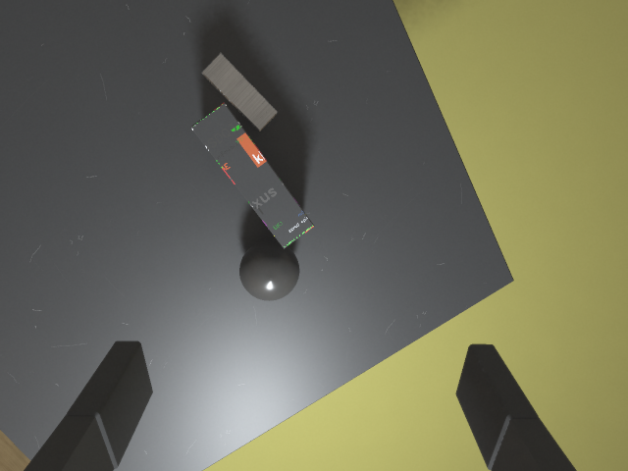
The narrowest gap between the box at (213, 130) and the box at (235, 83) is 0.3 inches.
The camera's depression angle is 76°.
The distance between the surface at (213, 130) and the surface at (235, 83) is 3.1 inches.
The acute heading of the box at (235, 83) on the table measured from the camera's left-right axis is 45°.
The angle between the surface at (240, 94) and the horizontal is 0°.
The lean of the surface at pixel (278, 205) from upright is 90°.
